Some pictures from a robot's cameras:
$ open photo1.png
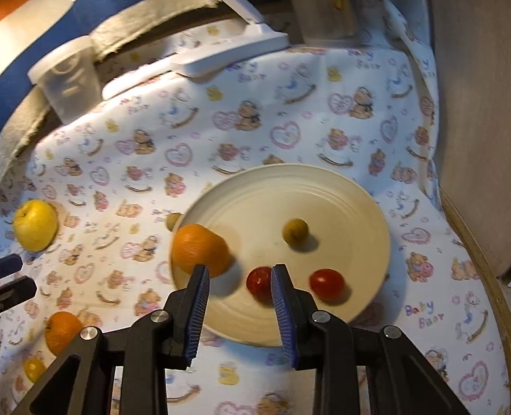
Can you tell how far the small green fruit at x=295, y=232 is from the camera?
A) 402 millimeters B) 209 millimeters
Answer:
B
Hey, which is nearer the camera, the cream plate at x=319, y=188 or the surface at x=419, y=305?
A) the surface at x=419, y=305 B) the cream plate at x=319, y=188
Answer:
A
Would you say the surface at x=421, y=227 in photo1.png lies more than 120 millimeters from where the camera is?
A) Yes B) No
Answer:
A
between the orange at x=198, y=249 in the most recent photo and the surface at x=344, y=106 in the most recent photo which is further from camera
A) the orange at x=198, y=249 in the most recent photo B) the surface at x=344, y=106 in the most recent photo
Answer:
B
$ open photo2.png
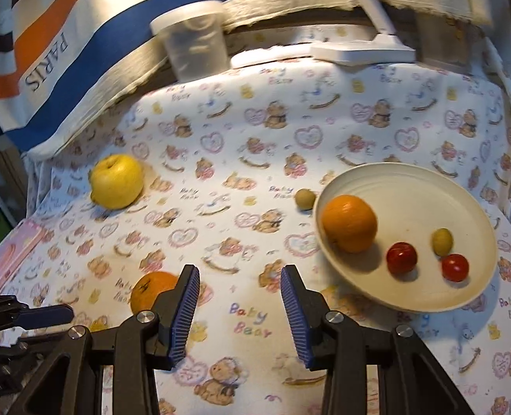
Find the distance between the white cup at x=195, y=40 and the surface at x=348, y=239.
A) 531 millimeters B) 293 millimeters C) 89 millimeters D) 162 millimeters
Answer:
B
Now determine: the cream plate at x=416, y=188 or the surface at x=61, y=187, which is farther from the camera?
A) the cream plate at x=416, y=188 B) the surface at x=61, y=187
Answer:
B
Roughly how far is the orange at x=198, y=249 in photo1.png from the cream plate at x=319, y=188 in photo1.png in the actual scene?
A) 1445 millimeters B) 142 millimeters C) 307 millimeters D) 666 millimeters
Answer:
B
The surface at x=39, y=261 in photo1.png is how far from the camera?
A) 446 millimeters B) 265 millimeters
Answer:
B
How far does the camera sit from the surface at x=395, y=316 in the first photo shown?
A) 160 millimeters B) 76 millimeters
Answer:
A
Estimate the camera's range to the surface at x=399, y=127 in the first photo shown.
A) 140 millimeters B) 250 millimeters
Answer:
B
